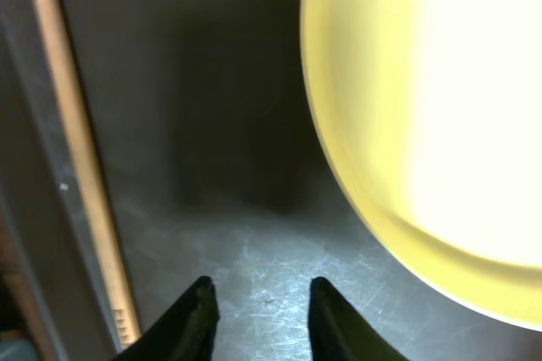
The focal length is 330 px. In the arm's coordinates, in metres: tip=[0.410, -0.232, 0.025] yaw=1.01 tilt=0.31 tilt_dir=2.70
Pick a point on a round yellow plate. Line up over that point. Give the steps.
Round yellow plate: pixel (521, 294)
Going straight down, the gripper lands at: (257, 259)
Offset right in the image ≈ 0.088 m
Offset up in the image ≈ -0.004 m
Image right, in the arm's axes = (cos(yaw), sin(yaw)) = (cos(1.01), sin(1.01)) = (0.532, 0.847)
Image up, in the arm's axes = (-sin(yaw), cos(yaw)) = (-0.847, 0.532)
Move = offset right × image right + offset up × image up = 0.088 × (0.532, 0.847) + (-0.004) × (-0.847, 0.532) = (0.050, 0.072) m
Target = tip + move = (0.410, -0.232) + (0.050, 0.072) = (0.460, -0.160) m
Distance to move = √(0.050² + 0.072²) = 0.088 m
Lined up to begin with (within 0.02 m)? 0.088 ≥ 0.02, so no
